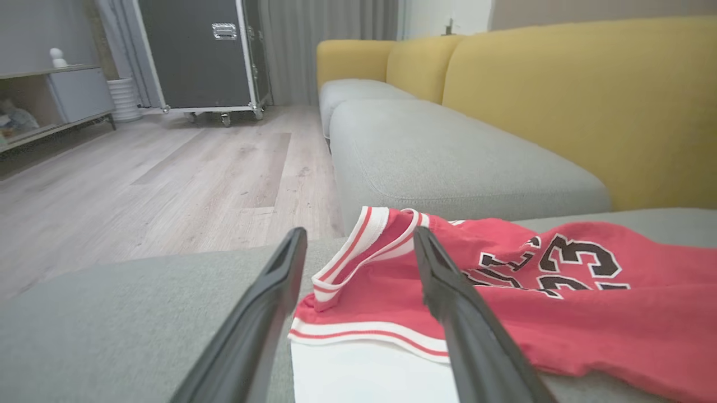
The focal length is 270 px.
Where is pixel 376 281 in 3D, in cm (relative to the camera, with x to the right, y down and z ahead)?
(1.5, 5.7, 22.6)

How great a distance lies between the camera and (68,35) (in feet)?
6.62

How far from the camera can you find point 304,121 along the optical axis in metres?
2.43

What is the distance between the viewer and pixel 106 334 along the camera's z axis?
0.681 ft

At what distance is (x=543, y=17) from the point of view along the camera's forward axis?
1.14m

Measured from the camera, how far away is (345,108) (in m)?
1.22

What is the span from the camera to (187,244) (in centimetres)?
89.8

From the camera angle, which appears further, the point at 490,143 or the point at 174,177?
the point at 174,177

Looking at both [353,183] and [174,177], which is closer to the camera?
[353,183]

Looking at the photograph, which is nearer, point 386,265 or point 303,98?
point 386,265

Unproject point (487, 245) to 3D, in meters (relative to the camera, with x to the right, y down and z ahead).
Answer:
(0.113, 0.029, 0.238)

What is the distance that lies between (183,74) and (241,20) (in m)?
0.59

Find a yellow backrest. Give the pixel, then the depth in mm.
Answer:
[587, 101], 665 mm

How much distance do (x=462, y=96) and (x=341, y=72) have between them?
1.49 metres

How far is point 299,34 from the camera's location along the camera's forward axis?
9.597ft

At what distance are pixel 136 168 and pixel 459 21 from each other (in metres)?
2.17

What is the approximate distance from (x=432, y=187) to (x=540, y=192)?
0.22 meters

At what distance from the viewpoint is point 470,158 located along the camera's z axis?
1.987 ft
